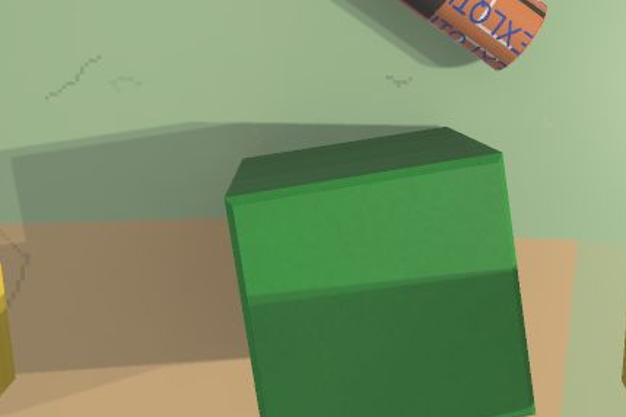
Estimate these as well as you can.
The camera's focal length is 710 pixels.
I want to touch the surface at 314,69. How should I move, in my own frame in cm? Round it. left 0; up 3; forward 4
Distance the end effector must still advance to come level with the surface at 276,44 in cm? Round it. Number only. 4
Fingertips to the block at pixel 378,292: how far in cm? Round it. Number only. 1
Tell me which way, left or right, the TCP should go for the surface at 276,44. left
